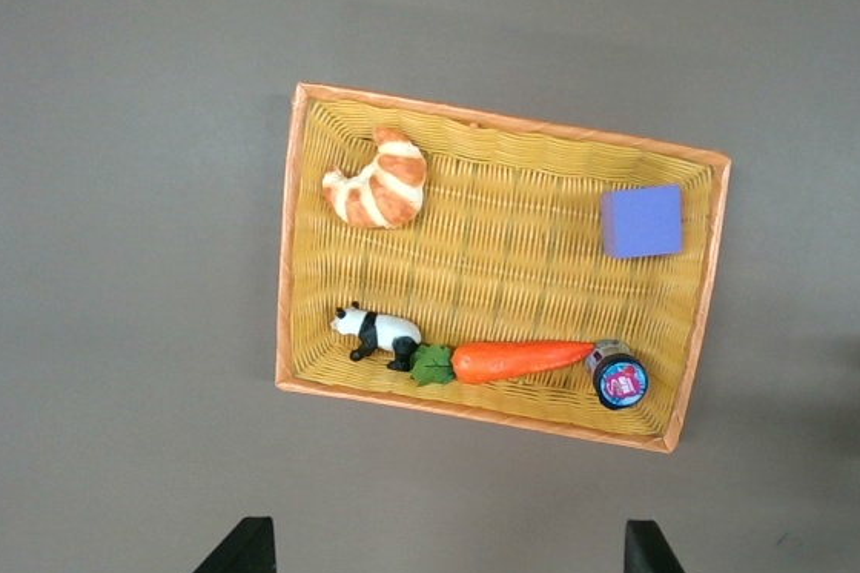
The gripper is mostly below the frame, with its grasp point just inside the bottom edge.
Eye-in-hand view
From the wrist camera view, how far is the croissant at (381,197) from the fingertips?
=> 0.436 m
